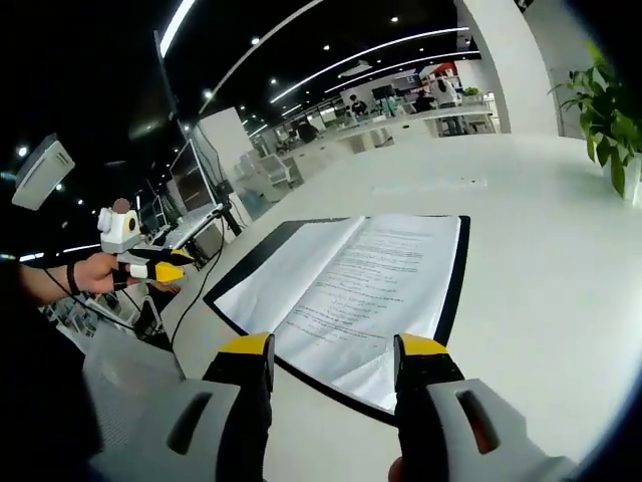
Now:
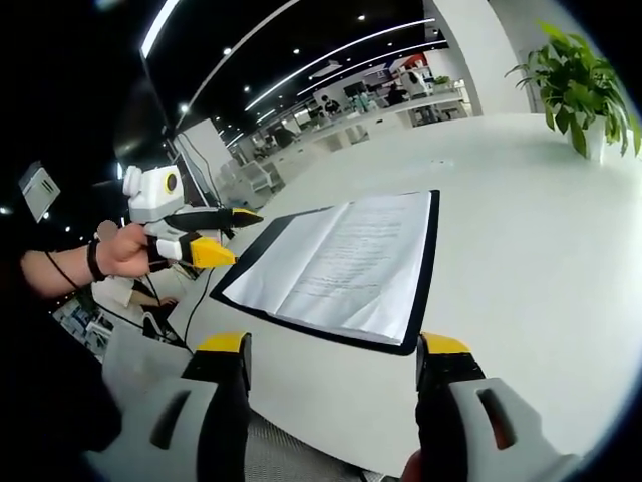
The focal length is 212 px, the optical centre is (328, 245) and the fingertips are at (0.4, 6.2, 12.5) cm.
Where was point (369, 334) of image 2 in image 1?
[363, 400]
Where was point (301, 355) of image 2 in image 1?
[285, 401]
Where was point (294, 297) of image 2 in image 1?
[285, 330]
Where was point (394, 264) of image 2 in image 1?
[408, 311]
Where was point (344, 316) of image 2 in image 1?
[338, 371]
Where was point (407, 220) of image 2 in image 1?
[431, 251]
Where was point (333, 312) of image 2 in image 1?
[327, 361]
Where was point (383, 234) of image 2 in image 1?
[400, 266]
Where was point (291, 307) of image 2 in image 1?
[280, 342]
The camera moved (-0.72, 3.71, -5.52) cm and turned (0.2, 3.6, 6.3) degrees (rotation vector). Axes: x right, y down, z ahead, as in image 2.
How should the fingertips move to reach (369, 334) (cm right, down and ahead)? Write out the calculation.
Same point in image 1: (363, 400)
Lens distortion: too large to triangulate
Depth: about 20.1 cm
Right of the camera: about 4.2 cm
Down from the camera: about 9.1 cm
From the fingertips = (right, down, depth) - fingertips = (4.2, 9.1, 20.1) - (0.4, 6.2, 12.5) = (3.8, 2.9, 7.6) cm
Between the fingers? no
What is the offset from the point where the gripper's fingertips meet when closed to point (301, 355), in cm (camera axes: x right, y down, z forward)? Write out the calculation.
Same point in image 1: (285, 401)
Lens distortion: too large to triangulate
Depth: about 22.9 cm
Right of the camera: about -3.3 cm
Down from the camera: about 13.2 cm
From the fingertips = (right, down, depth) - fingertips = (-3.3, 13.2, 22.9) - (0.4, 6.2, 12.5) = (-3.7, 7.0, 10.4) cm
Between the fingers? no
